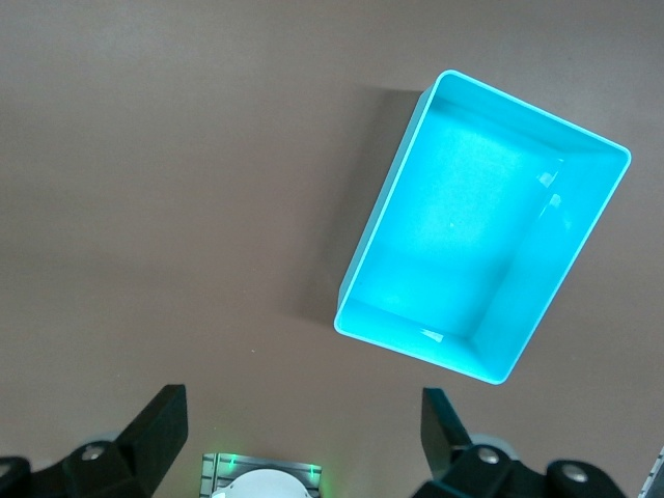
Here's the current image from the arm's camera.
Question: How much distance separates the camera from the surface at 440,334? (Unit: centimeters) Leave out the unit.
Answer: 59.3

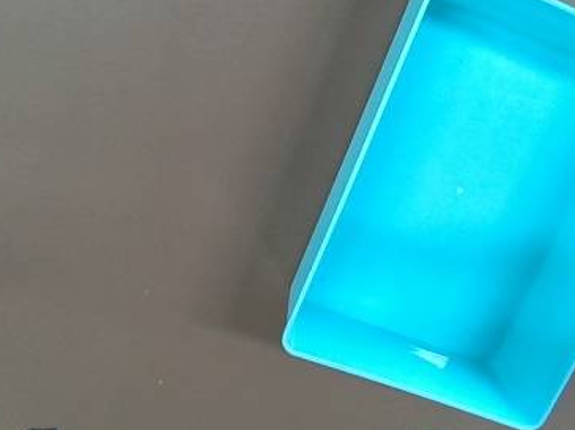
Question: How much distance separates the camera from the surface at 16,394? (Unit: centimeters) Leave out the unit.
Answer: 59.9

